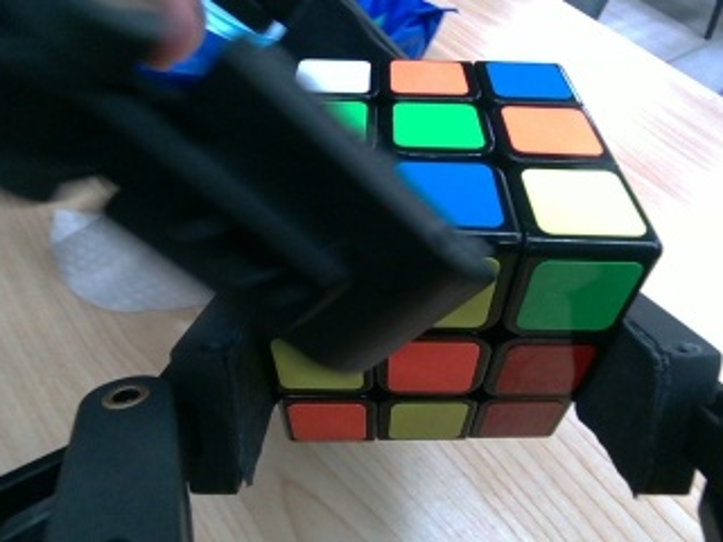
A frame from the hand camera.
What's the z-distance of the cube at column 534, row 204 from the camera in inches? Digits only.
2.6
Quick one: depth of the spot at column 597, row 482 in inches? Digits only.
6.4
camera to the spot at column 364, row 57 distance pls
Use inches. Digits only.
4.5
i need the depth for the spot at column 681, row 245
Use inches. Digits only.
10.2
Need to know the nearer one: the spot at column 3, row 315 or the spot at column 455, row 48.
spot at column 3, row 315
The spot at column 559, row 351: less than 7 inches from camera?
Yes
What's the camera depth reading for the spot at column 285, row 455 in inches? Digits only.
5.9
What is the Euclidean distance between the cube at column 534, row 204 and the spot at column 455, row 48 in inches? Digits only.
12.7
